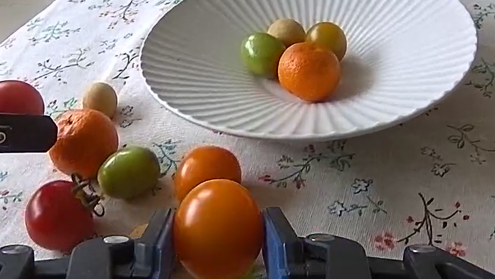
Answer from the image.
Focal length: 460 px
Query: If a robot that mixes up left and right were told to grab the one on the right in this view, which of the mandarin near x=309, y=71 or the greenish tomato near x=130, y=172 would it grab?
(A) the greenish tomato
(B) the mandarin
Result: (A)
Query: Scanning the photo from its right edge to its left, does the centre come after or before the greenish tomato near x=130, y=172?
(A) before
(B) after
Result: (A)
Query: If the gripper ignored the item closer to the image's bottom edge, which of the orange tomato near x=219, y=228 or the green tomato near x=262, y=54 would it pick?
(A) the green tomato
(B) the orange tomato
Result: (A)
